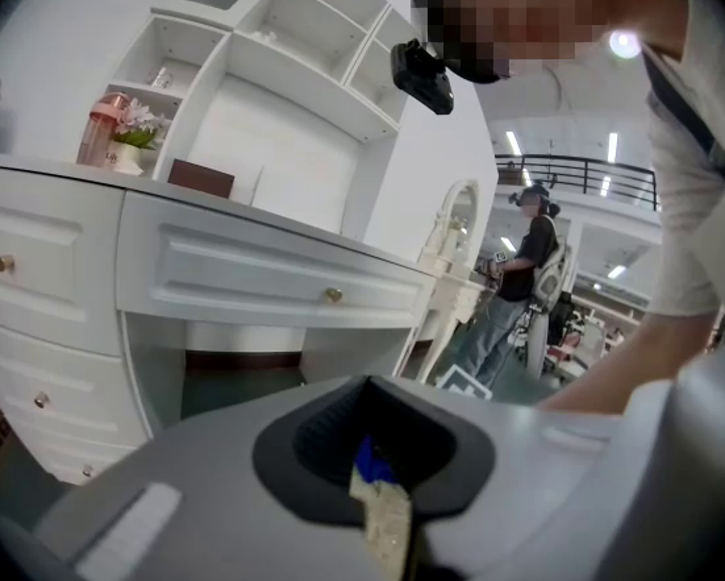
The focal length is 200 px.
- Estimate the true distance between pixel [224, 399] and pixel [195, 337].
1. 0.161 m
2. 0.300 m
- 2.
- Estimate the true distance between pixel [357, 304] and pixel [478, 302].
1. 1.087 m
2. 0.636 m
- 1.
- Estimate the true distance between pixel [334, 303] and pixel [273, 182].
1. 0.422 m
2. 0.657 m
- 2.
